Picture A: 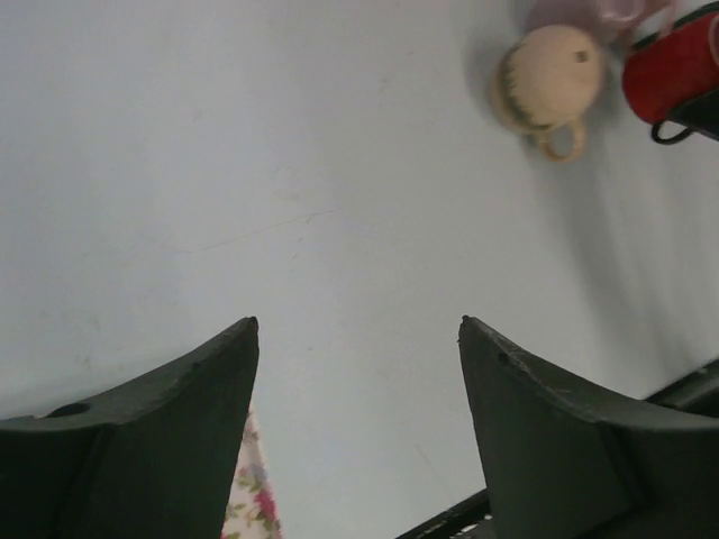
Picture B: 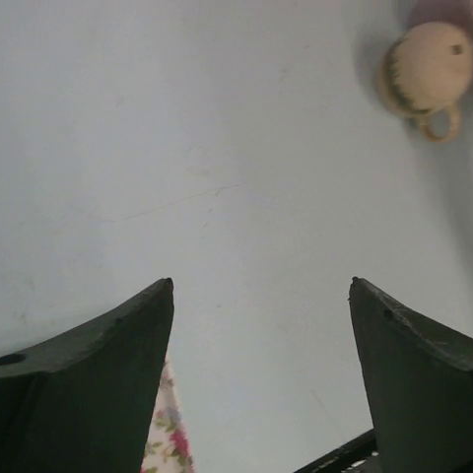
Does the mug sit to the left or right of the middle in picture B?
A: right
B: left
A
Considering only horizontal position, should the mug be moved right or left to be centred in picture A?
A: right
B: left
B
